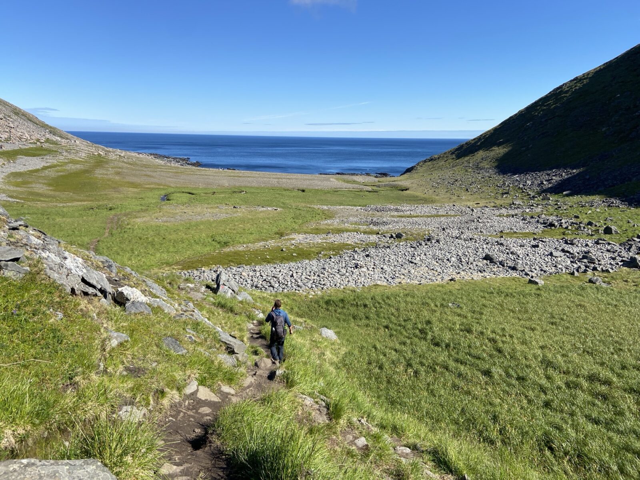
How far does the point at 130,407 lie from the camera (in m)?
6.86

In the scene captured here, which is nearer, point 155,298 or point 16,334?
point 16,334

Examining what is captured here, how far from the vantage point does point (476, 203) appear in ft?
249

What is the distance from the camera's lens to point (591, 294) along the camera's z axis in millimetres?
24266

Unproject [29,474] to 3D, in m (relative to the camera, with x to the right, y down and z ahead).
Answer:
(-3.47, 2.79, 3.89)

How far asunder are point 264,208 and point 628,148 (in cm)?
8284

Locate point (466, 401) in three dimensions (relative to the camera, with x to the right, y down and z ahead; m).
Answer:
(6.04, 6.67, 13.46)

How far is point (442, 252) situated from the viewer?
37188mm

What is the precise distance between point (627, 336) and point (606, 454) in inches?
440

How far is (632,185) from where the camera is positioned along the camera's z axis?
5816cm

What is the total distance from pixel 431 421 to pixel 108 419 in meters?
10.8

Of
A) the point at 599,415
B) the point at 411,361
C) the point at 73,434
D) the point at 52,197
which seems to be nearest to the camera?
the point at 73,434

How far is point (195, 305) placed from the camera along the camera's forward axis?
59.1ft

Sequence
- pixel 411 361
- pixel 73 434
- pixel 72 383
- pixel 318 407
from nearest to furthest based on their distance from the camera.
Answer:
pixel 73 434, pixel 72 383, pixel 318 407, pixel 411 361

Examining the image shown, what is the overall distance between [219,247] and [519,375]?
3498cm

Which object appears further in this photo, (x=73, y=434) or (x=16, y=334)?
(x=16, y=334)

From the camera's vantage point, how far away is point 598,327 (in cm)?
1914

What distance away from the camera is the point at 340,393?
1084 centimetres

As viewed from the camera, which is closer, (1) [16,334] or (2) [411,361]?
(1) [16,334]

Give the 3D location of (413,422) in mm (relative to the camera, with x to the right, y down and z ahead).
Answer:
(3192, 6254, 11211)

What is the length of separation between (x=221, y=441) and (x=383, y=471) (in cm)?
382

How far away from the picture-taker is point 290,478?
521cm

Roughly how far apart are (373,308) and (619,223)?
41.3m
